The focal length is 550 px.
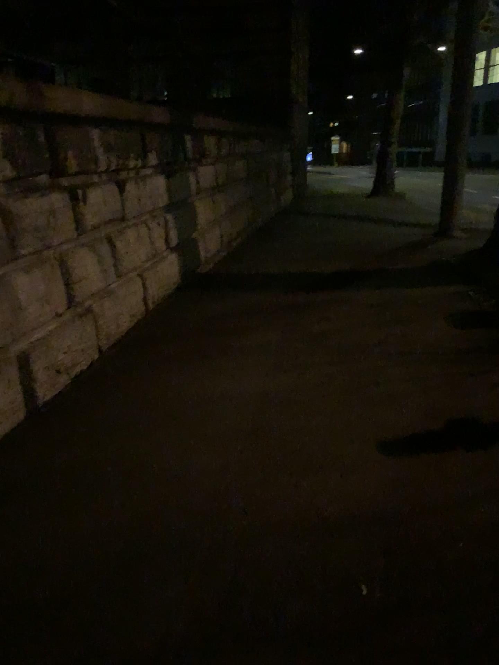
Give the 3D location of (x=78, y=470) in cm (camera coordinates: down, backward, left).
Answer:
(73, -280, 86)

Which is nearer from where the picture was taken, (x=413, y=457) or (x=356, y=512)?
(x=356, y=512)

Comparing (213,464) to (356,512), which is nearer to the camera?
(356,512)

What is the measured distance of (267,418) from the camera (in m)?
3.36

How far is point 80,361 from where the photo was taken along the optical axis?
4.10 meters

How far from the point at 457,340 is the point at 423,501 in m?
2.50

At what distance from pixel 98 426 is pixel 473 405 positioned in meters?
2.30

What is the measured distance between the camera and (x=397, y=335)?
486 centimetres

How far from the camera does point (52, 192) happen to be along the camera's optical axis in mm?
3770

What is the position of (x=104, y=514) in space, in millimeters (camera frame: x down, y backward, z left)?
(833, -2436, 636)

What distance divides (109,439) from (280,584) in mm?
1449

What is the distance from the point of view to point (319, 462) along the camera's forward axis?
2848 mm

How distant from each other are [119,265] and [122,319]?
1.60 feet

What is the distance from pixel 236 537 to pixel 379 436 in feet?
3.83

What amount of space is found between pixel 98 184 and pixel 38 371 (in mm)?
1791

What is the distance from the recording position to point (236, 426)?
10.7 ft

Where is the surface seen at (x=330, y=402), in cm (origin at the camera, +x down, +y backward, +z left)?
(50, -356, -52)

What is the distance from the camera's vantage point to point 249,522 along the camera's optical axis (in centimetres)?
238

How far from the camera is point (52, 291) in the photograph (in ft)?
12.2

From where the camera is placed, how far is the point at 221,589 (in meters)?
2.00
